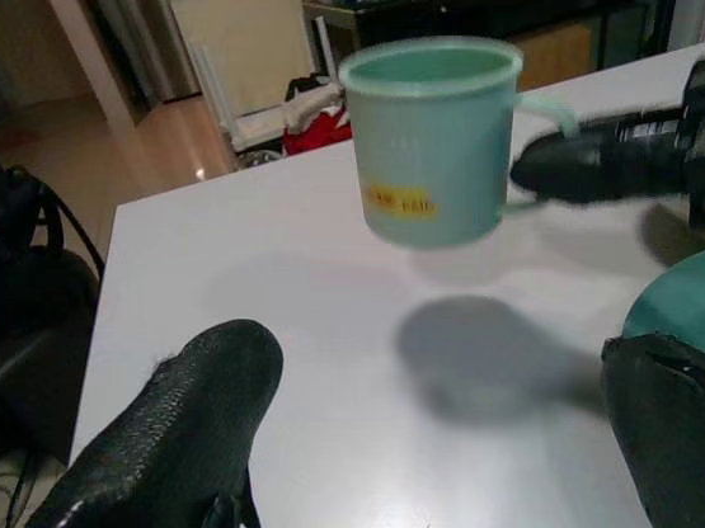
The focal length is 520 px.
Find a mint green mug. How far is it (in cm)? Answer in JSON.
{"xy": [432, 100], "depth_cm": 20.0}
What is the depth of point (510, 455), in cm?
23.8
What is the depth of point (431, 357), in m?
0.295
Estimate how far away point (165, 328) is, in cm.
35.7
